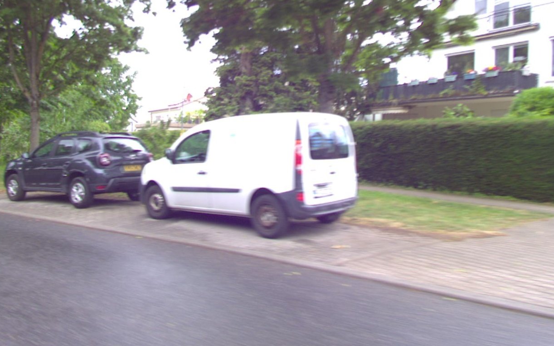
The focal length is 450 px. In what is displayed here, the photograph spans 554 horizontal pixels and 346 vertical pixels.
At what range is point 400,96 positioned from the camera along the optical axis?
2395 cm

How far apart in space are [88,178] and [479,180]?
9.58m

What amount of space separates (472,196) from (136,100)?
7328 cm

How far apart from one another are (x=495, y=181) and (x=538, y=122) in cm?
170

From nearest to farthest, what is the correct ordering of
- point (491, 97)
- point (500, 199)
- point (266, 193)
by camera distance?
point (266, 193)
point (500, 199)
point (491, 97)

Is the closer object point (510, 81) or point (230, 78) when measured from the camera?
point (510, 81)

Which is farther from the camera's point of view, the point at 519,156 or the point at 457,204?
the point at 519,156

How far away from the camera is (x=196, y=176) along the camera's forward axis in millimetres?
7441

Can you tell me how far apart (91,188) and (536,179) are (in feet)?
32.9

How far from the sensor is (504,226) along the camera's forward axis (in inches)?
288

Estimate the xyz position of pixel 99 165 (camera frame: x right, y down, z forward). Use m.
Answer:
(-3.75, -0.16, 9.41)

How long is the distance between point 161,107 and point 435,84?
176ft

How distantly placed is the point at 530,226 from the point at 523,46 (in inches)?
787

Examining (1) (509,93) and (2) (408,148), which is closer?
(2) (408,148)

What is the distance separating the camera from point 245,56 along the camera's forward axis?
22429mm

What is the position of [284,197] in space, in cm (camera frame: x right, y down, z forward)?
(11, 33, 645)

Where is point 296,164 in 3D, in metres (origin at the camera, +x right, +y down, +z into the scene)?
(0.26, -0.12, 6.23)

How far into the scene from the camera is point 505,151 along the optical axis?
11.3m

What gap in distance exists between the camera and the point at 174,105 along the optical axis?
63554 millimetres

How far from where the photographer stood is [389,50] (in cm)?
1155

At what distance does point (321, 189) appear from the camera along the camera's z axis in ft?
21.4

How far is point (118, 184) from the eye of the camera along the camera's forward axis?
9.61m

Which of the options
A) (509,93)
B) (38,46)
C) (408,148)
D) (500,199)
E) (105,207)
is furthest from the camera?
(509,93)
